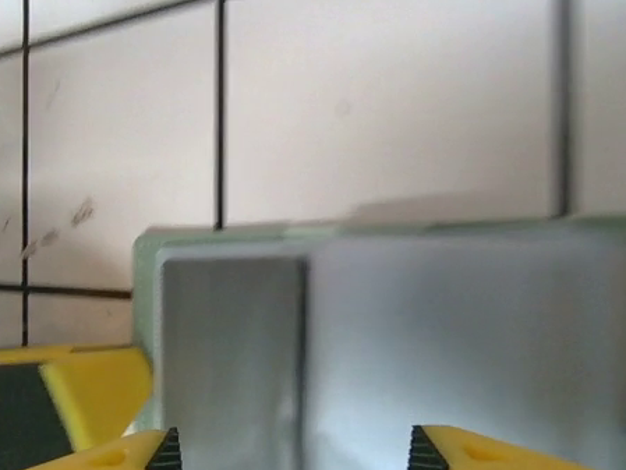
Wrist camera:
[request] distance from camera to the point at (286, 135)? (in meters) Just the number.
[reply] 0.167
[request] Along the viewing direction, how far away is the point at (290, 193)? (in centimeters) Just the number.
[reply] 16.6
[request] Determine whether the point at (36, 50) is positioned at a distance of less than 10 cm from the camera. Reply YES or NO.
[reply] NO
